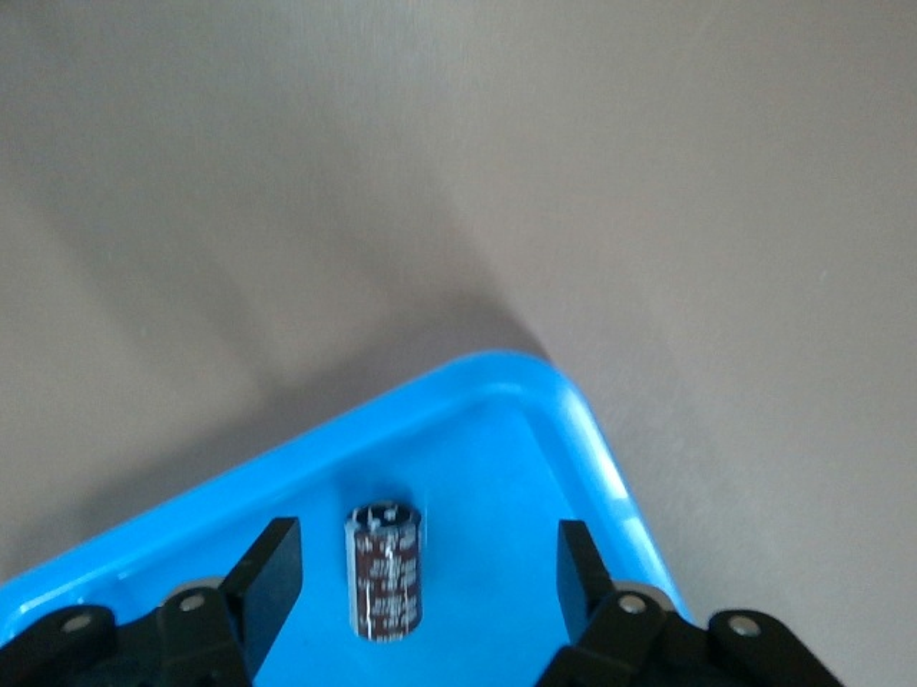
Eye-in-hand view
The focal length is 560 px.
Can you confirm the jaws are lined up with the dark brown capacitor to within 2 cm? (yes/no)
No.
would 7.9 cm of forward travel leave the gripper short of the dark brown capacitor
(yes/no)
No.
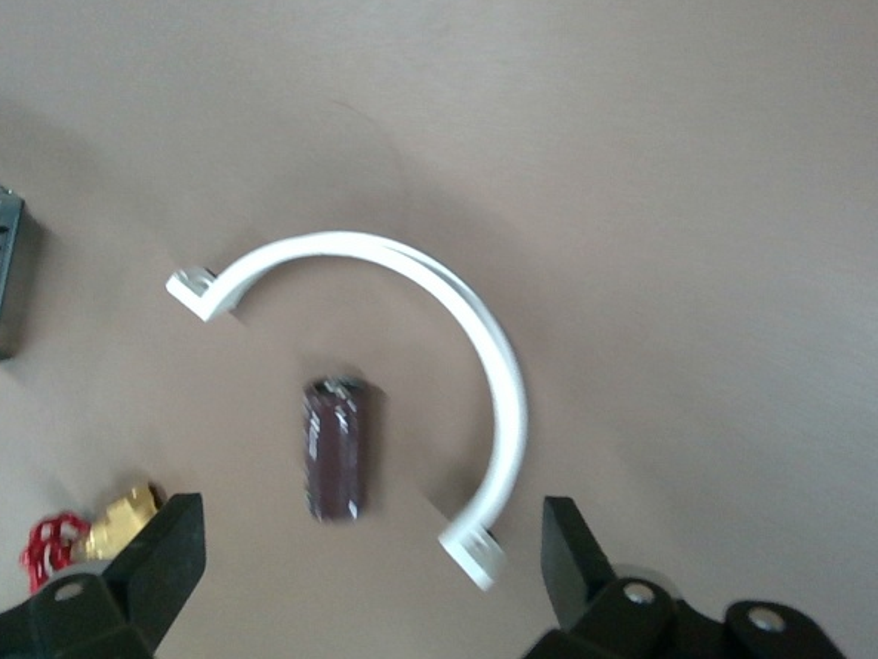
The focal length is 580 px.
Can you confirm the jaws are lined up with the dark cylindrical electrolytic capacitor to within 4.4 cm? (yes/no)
Yes.
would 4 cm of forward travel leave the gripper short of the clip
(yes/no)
Yes.
